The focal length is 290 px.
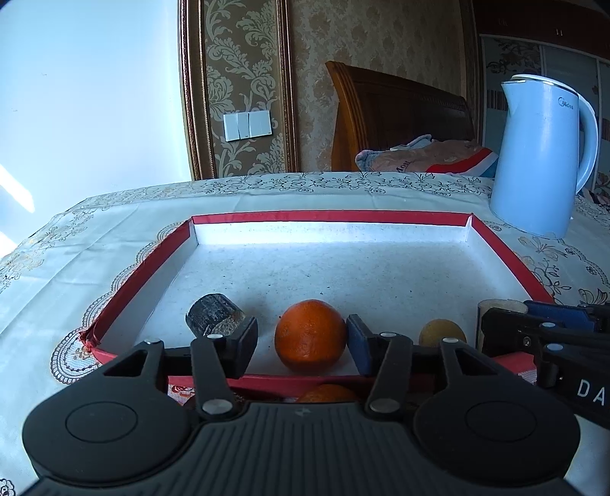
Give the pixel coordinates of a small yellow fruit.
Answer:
(442,333)

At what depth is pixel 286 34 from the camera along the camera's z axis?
80.6 cm

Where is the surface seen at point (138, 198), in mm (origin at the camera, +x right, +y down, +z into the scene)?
(-342, -117, 523)

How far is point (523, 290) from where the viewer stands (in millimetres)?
182

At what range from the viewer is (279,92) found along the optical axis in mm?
893

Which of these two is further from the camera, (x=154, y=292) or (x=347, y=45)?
(x=347, y=45)

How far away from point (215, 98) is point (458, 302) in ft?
2.80

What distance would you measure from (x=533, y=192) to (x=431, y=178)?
0.850 ft

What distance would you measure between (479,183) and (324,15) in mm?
1008

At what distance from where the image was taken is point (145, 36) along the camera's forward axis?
564 mm

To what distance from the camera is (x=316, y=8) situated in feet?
2.87

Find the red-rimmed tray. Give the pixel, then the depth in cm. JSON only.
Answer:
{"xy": [327, 218], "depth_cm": 29.1}

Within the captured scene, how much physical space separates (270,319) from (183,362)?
0.392ft

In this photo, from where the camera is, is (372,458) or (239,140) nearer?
(372,458)

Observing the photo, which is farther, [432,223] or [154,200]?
[154,200]

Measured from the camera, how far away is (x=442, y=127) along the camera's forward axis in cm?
163.3

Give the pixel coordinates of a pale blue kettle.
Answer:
(541,160)

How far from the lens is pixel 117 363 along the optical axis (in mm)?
73

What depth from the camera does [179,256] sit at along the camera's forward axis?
27.0cm

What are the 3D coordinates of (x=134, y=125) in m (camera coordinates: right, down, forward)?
(-0.495, -0.379, 0.676)

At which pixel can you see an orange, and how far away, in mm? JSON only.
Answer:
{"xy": [308, 336], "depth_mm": 130}
